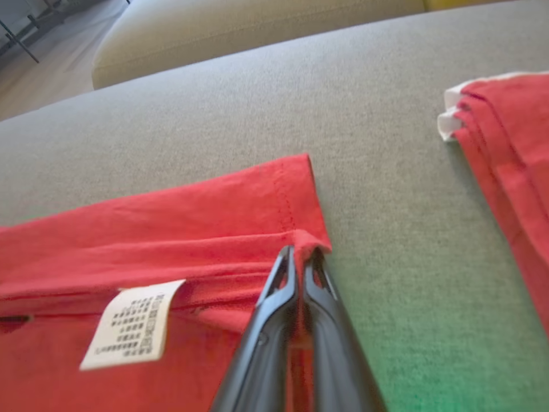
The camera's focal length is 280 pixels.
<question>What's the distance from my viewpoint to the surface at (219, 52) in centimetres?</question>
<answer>44.3</answer>
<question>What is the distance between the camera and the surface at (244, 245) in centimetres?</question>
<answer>12.0</answer>
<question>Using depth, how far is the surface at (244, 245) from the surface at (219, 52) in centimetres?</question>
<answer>41.1</answer>
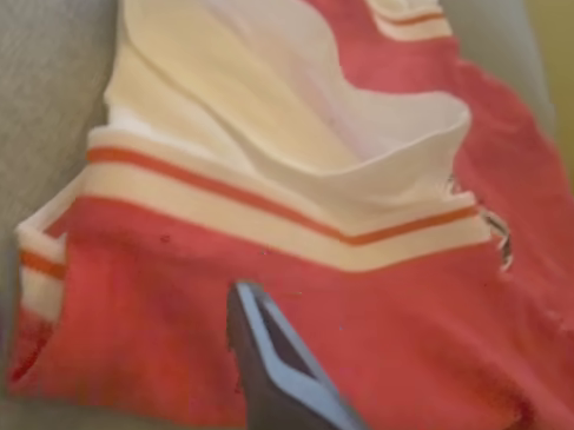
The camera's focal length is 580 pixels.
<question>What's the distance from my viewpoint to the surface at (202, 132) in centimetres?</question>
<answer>15.2</answer>
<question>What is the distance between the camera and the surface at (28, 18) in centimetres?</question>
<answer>14.1</answer>
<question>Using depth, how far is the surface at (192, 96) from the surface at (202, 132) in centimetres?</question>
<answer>1.2</answer>
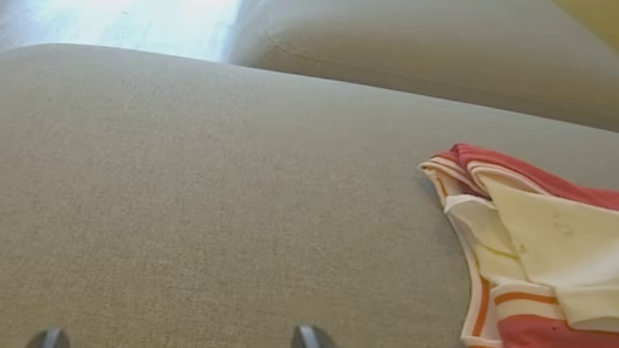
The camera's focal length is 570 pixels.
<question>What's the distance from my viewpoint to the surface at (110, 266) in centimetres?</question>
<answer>24.6</answer>
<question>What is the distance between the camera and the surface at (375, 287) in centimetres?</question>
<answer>27.8</answer>
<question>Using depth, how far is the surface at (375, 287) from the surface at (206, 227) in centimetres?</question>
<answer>8.6</answer>
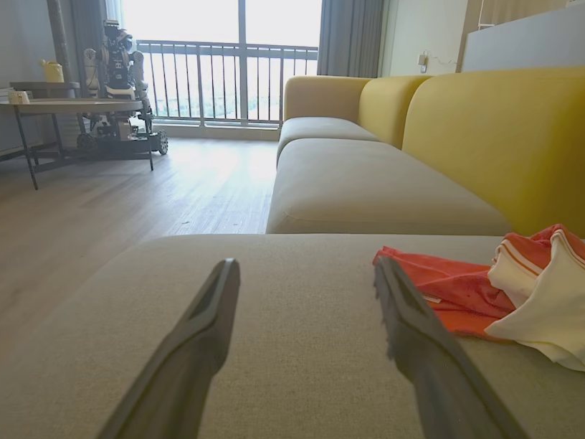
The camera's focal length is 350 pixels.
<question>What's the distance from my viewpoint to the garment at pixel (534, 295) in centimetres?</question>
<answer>29.5</answer>
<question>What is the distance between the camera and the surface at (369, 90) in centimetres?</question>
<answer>259.2</answer>
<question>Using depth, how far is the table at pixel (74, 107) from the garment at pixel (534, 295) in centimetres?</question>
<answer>244.2</answer>
